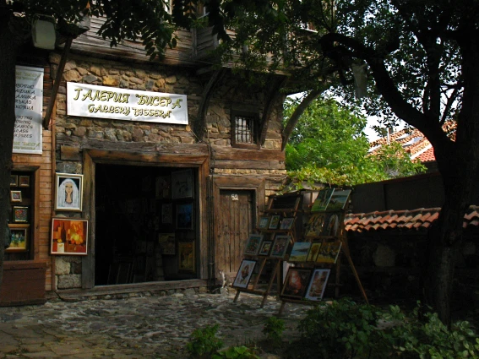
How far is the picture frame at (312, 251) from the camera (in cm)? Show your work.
Endpoints: (317, 242), (310, 261)
Actual size: about 29.9 cm
Size in the image = sqrt((317 - 310)^2 + (261 - 242)^2) = 20 px
Focal length: about 620 px
Depth = focal length * actual size / size in the image = 620 * 29.9 / 20 = 926.9 cm
